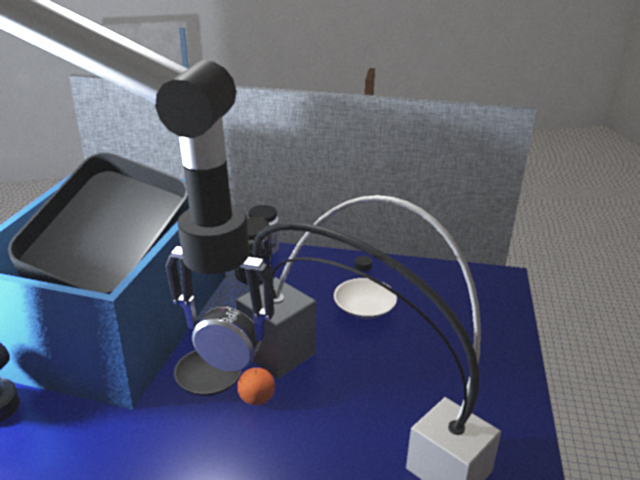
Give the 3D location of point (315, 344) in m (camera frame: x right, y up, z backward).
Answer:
(-0.008, -0.189, -1.188)

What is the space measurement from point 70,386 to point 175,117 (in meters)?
0.623

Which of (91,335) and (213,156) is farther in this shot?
(91,335)

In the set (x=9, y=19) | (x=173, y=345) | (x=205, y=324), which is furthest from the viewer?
(x=173, y=345)

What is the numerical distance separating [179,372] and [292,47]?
8.918 ft

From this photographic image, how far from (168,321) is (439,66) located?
3.056m

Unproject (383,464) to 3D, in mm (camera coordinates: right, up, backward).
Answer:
(96, -338, -991)

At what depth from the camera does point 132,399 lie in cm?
107.0

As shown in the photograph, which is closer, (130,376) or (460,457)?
(460,457)

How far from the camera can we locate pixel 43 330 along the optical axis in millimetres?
1037

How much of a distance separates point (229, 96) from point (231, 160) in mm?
1135

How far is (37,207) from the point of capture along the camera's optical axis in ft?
3.976

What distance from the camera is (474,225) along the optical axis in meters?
1.789

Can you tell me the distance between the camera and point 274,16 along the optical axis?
11.235 ft

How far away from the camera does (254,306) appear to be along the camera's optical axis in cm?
80.1

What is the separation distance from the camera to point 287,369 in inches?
45.30

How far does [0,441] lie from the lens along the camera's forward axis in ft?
3.335
